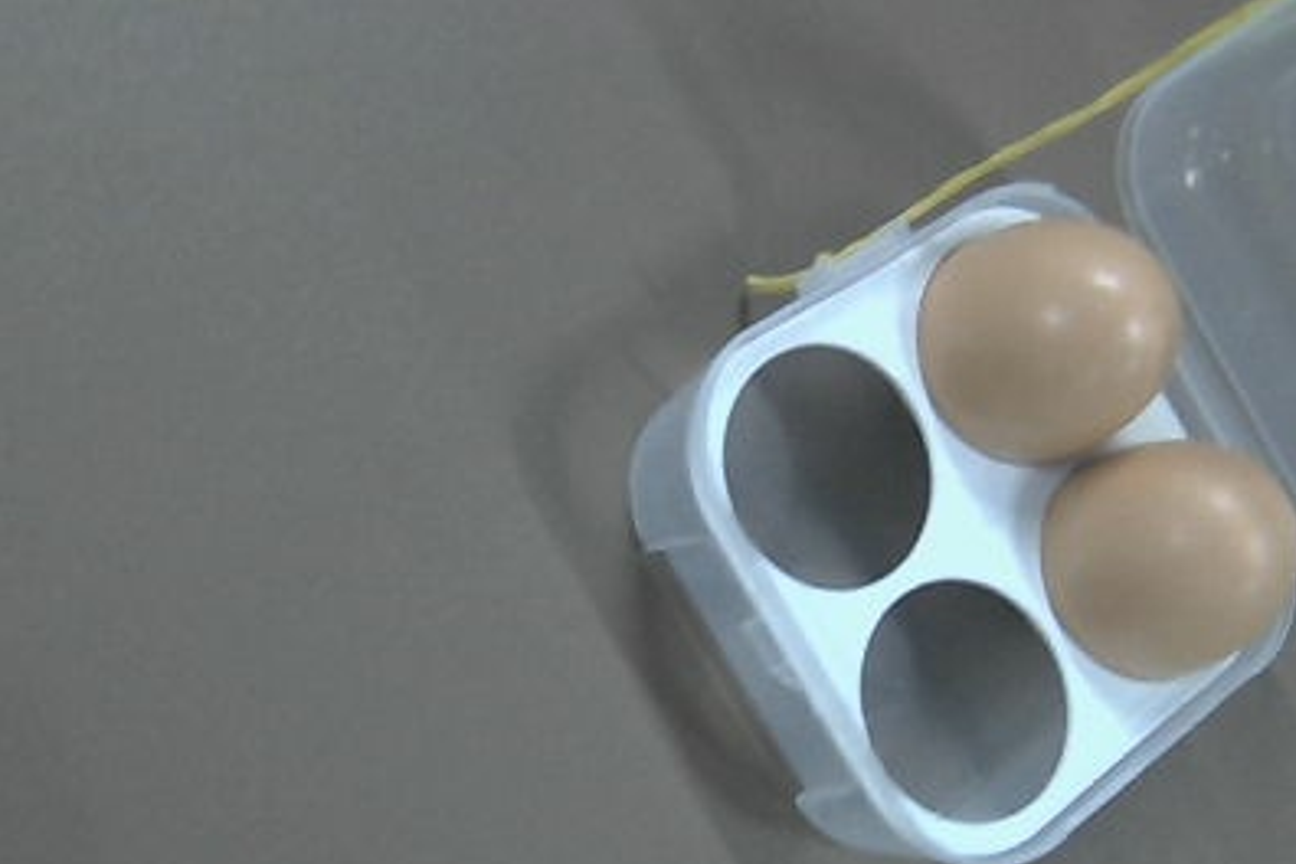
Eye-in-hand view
### the egg located at x=1048, y=328, width
Use centimeters.
4.3

### From the camera, how far is the egg located at x=1048, y=328, in centimeters?
25.2

